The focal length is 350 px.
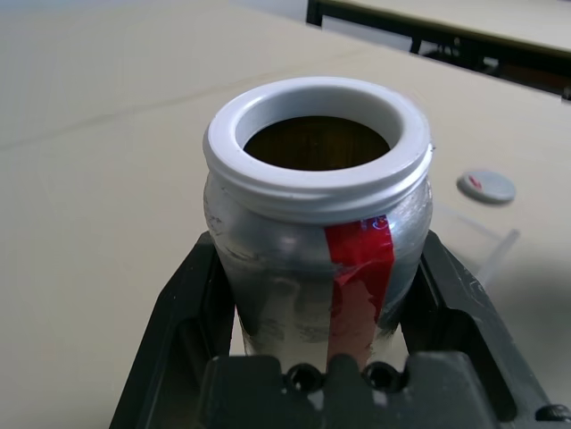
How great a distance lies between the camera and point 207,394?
5.9cm

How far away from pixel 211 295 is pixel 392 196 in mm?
48

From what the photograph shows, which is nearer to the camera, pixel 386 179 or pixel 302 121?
pixel 386 179

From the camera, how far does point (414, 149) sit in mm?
70

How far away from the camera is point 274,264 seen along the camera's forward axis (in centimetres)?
7.1

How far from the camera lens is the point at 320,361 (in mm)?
90

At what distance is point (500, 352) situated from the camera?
6.6cm

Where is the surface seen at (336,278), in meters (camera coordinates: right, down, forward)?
(0.010, 0.012, 0.069)

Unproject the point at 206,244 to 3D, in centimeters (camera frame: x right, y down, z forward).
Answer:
(-2.3, 0.8, 10.0)

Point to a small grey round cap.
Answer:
(485, 187)

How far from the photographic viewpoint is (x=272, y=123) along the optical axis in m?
0.091

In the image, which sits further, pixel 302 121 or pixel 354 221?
pixel 302 121

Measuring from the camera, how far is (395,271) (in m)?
0.074

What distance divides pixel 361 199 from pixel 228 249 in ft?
0.101

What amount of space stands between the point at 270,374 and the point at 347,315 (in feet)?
0.079

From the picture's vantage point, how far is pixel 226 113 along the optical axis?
8.2cm
